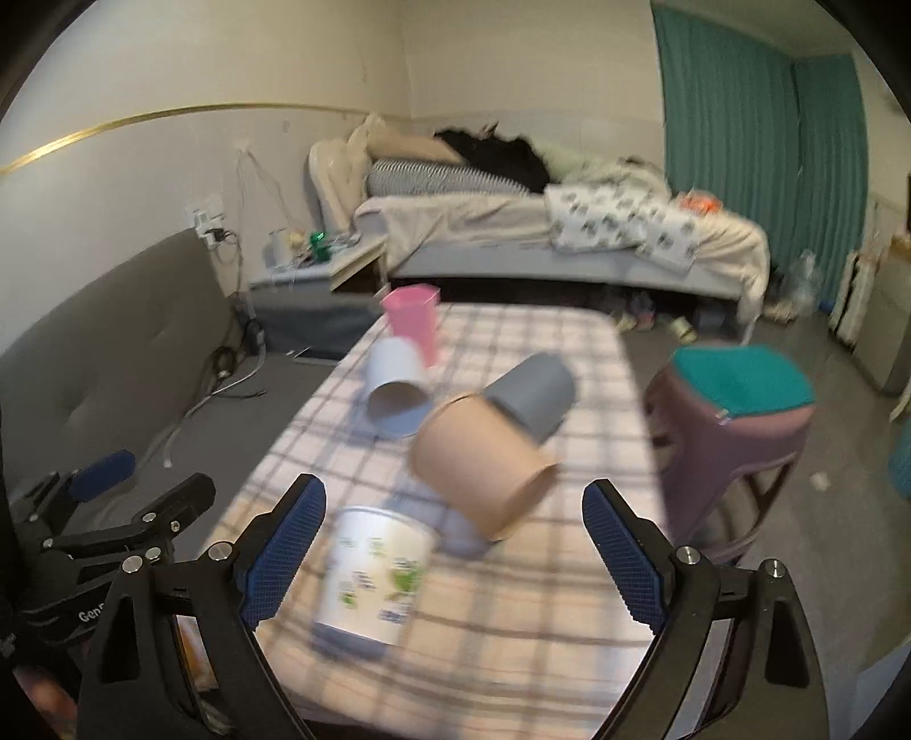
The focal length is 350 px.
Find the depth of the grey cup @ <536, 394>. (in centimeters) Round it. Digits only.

30

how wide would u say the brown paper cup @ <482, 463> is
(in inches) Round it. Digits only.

3

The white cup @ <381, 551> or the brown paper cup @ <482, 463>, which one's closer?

white cup

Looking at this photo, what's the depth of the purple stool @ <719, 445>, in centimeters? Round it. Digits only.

40

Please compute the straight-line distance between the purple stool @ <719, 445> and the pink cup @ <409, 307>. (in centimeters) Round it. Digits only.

47

